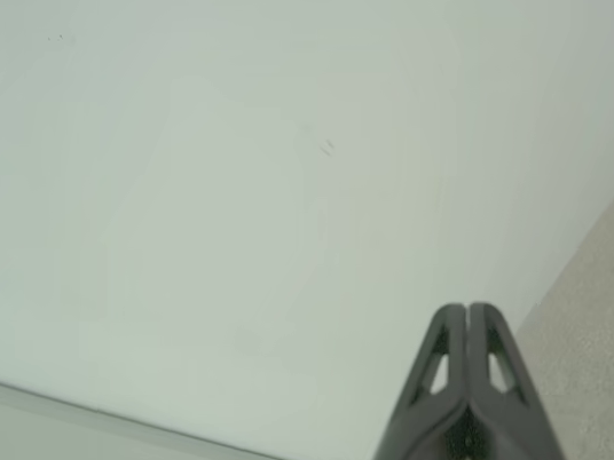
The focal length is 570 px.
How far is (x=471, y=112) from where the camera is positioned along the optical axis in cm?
57.8

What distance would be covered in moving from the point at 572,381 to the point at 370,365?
18.87 inches

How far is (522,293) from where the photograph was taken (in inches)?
26.67

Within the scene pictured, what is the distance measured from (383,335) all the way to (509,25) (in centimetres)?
42.4

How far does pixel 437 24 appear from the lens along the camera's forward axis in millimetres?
540

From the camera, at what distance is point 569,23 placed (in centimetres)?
50.6

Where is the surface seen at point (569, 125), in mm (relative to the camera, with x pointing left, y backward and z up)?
(-270, -553, 113)

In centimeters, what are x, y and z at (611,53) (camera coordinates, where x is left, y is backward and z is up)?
(-28.8, -50.6, 17.5)

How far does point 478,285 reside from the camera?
0.687 m

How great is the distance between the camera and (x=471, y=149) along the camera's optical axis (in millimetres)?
598

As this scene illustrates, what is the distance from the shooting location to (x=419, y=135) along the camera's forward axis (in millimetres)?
597

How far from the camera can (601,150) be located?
0.556m

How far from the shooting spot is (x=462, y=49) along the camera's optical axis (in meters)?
0.549

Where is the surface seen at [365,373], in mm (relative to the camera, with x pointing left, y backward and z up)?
(-83, -810, -207)
